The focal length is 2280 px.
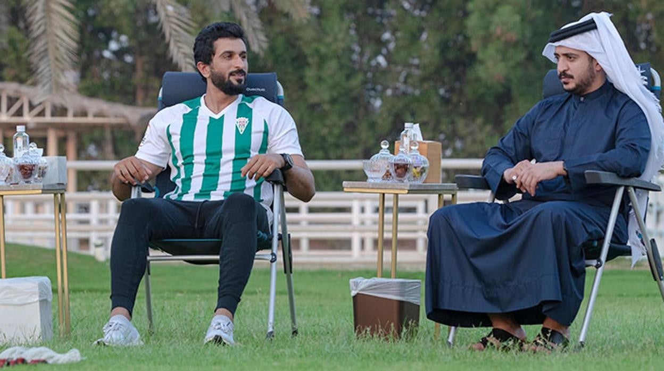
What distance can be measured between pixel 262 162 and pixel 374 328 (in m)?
0.72

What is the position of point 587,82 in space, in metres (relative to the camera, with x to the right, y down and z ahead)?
(0.89, -0.36, 7.98)

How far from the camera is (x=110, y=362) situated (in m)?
6.64

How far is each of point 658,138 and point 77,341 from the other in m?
2.11

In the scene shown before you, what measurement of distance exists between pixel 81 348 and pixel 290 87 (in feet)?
83.1

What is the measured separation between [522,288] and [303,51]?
24323 millimetres

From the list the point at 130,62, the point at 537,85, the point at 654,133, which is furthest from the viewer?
the point at 130,62

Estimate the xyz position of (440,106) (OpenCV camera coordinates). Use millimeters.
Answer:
(1545, -1130, 32336)

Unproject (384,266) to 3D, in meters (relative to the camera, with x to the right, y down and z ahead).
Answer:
(0.42, 0.64, 18.14)

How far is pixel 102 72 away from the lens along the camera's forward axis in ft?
116

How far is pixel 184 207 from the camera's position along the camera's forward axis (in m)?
8.14

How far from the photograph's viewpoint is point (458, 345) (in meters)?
7.76

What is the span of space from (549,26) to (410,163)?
22065mm

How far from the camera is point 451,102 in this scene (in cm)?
3292

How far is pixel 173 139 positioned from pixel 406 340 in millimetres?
1399

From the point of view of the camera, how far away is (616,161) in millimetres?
7454

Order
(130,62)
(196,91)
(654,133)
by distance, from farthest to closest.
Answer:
1. (130,62)
2. (196,91)
3. (654,133)

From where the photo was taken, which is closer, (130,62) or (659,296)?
(659,296)

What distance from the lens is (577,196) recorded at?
7.77m

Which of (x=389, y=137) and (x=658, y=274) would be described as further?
(x=389, y=137)

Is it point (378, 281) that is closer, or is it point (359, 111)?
point (378, 281)

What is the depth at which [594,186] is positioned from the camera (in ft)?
25.3

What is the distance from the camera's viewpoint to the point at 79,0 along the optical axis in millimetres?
32828
